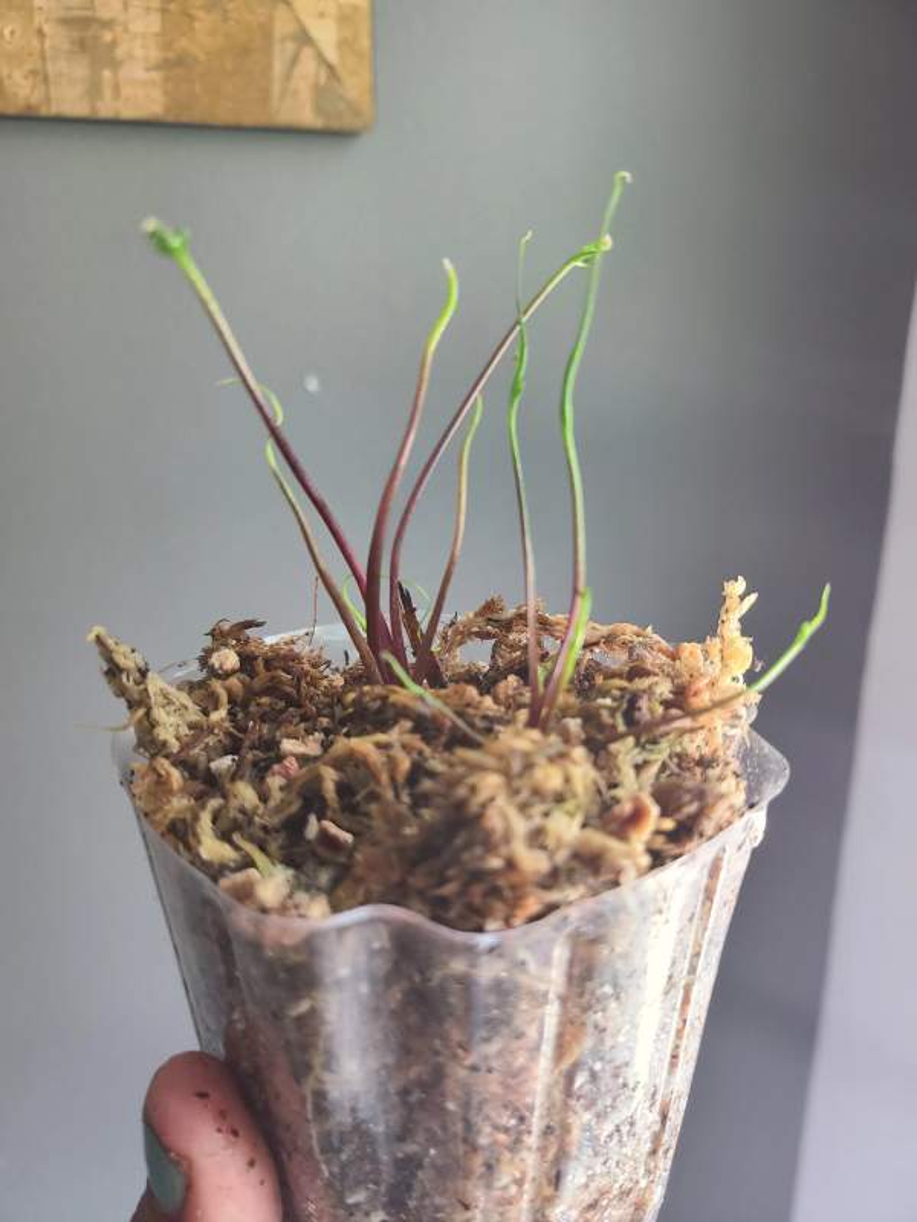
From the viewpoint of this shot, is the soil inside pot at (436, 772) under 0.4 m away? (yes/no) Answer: Yes.
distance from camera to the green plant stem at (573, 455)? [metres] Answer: 0.196
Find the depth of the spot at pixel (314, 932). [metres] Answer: 0.177
